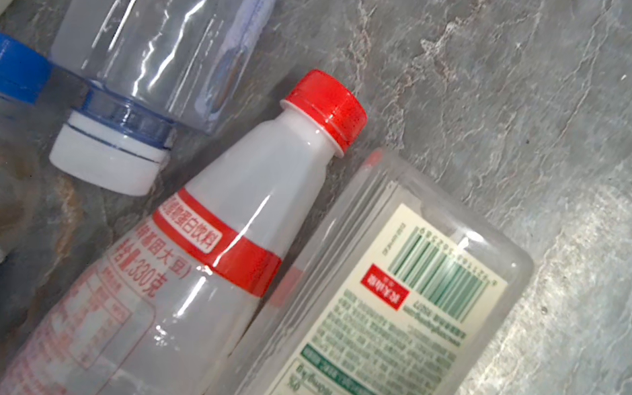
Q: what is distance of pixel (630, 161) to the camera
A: Close to 18.1 centimeters.
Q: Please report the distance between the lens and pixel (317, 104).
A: Depth: 16.7 centimeters.
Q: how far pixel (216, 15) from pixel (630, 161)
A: About 18.0 centimeters, straight-line.
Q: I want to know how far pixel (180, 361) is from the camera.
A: Somewhere near 15.4 centimeters.
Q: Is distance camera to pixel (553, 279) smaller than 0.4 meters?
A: yes
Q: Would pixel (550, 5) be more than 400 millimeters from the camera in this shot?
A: no
